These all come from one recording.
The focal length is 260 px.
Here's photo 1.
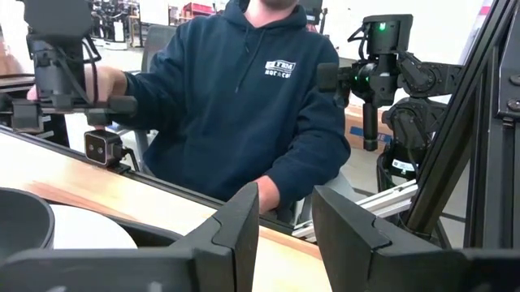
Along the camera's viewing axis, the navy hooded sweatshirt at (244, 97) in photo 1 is 49.4 centimetres out.
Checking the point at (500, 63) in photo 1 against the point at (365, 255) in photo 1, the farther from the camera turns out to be the point at (500, 63) in photo 1.
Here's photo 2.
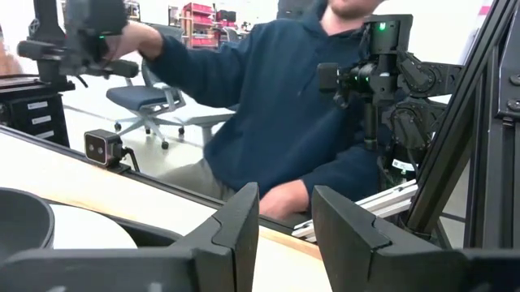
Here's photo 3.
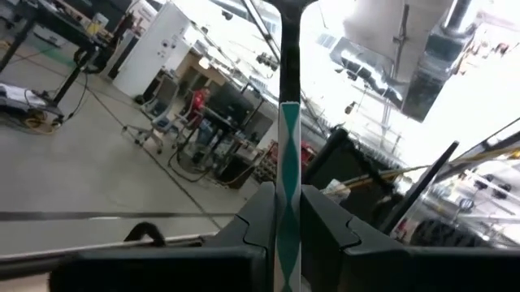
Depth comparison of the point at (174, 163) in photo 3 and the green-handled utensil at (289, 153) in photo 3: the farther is the point at (174, 163) in photo 3.
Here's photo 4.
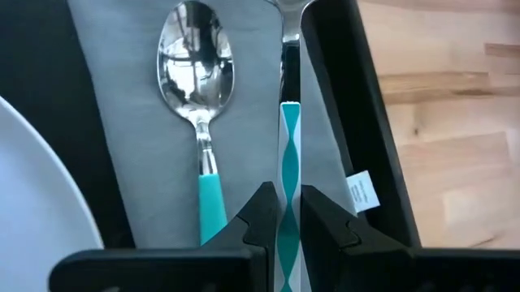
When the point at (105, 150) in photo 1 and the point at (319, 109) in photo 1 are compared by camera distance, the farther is the point at (319, 109) in photo 1.
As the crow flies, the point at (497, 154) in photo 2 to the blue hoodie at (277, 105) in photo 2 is 38.6 centimetres.
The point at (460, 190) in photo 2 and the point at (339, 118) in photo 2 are 27.0 centimetres apart.
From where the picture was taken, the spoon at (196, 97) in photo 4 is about 13.9 centimetres away.
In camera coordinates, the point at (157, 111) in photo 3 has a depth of 386.6 centimetres.
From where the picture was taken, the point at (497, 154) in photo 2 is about 15.9 centimetres away.
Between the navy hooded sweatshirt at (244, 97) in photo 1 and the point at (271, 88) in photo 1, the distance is 5.2 centimetres.
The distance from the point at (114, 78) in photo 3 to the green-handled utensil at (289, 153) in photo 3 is 609.4 centimetres.
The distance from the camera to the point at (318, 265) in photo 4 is 7.6 centimetres.
